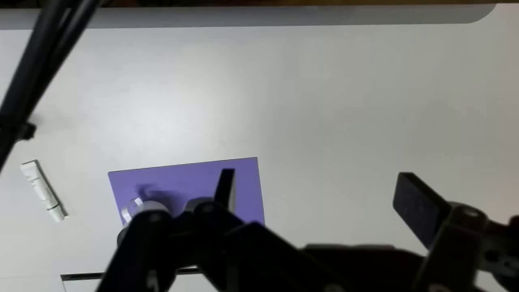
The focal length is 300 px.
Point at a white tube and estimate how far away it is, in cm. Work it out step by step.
Location: (43, 190)
Edges: (27, 162), (58, 221)
Size in the image = sqrt((58 - 27)^2 + (221 - 162)^2) = 67 px
Real size ≈ 14.5 cm
Depth = focal length * real size / size in the image = 300 * 14.5 / 67 = 64.9 cm
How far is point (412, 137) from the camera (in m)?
0.663
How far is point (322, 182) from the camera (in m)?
0.687
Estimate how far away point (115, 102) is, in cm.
58.7
